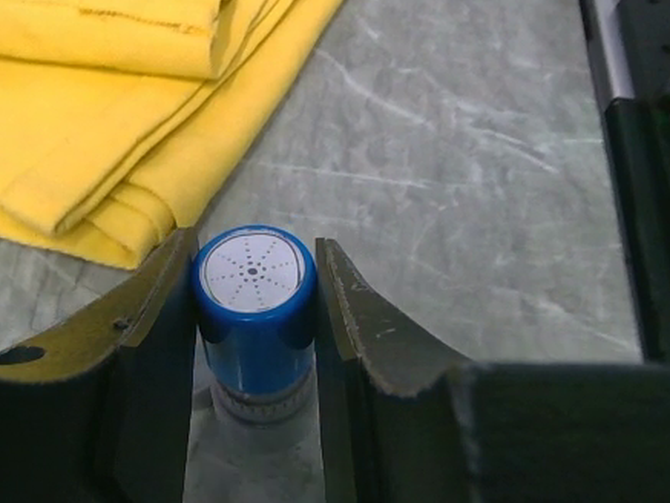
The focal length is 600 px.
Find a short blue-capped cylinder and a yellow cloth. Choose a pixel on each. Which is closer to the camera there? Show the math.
Short blue-capped cylinder: pixel (255, 270), depth ≈ 11.7 cm
Yellow cloth: pixel (62, 5), depth ≈ 23.6 cm
Comparison: 11.7 < 23.6
Closer to the camera: short blue-capped cylinder
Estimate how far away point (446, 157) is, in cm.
25.7
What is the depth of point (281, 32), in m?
0.276
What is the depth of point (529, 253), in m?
0.231
